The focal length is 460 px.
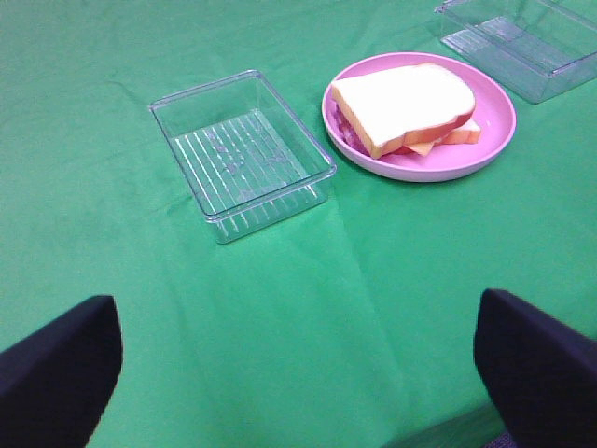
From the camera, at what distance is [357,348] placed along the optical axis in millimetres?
369

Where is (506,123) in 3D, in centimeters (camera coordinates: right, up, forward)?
(22.8, 8.7, 50.4)

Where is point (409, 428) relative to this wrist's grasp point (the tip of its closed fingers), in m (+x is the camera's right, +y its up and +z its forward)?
(0.080, -0.129, 0.211)

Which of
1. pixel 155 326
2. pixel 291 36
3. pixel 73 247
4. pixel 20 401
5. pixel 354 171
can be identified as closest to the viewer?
pixel 20 401

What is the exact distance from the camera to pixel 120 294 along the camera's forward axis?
409mm

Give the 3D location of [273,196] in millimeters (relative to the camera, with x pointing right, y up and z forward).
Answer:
(-21, 7, 421)

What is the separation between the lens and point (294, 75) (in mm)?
618

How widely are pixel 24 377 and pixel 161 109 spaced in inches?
18.33

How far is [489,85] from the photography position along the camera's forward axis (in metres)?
0.54

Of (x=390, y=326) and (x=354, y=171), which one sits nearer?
(x=390, y=326)

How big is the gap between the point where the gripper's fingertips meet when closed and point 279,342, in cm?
26.7

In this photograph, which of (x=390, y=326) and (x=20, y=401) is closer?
(x=20, y=401)

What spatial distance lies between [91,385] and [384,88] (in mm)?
476

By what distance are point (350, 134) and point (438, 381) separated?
0.880 ft

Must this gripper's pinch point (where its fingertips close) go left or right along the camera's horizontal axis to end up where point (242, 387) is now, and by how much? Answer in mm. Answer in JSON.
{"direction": "left", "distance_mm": 42}

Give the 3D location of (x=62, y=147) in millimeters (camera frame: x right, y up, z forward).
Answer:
(-271, 65, 538)

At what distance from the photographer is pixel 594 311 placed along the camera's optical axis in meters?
0.39

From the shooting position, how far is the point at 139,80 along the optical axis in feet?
2.04

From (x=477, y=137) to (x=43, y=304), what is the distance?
0.46m

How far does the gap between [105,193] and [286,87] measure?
26.0cm

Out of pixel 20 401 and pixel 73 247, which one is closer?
pixel 20 401

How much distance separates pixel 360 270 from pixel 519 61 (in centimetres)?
34.5

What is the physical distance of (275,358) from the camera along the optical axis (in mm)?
367

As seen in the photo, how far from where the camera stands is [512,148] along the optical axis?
20.14 inches

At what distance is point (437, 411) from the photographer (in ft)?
1.11

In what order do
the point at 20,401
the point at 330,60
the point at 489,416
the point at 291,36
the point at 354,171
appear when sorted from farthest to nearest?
the point at 291,36 > the point at 330,60 > the point at 354,171 > the point at 489,416 > the point at 20,401

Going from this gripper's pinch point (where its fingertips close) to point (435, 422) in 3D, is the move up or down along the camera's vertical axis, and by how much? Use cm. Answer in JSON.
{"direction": "down", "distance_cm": 12.6}
